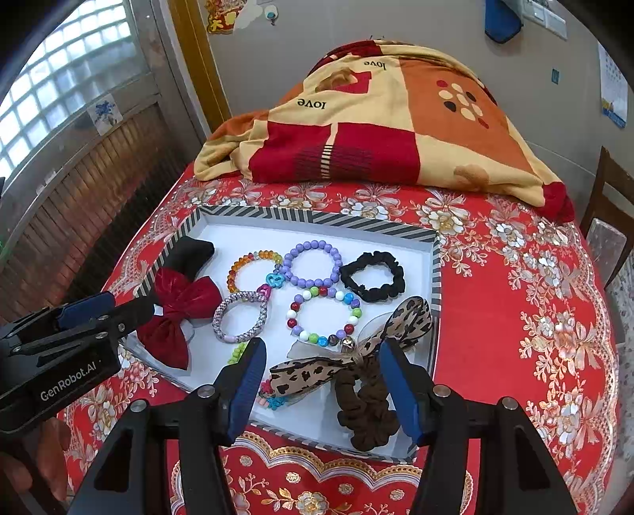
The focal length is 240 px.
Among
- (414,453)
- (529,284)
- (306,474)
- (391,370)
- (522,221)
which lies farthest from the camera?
(522,221)

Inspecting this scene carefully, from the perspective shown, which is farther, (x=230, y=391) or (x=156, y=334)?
(x=156, y=334)

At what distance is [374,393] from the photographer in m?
0.170

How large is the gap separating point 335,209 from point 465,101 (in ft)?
1.283

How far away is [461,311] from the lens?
223 millimetres

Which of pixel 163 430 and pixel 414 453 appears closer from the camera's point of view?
pixel 163 430

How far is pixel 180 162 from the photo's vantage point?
567 mm

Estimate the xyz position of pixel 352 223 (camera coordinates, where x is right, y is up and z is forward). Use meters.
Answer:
(0.038, 0.066, 0.271)

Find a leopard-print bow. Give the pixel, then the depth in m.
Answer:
(408, 317), 0.177 m

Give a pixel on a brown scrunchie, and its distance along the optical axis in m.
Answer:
(365,412), 0.164 m

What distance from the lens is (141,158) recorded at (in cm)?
43.5

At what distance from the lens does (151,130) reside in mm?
430

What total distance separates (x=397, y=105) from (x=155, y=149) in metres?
0.588

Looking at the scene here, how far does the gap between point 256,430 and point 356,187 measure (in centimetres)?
34.2

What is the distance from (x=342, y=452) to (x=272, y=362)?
108mm

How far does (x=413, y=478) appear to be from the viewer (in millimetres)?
143

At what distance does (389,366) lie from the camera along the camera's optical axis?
10.5cm

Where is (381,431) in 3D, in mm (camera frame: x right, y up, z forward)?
(48, -116, 158)

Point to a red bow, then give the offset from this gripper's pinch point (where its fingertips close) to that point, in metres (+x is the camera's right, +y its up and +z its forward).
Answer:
(178, 313), offset (-0.142, 0.004, 0.086)

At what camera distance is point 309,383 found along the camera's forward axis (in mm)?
180
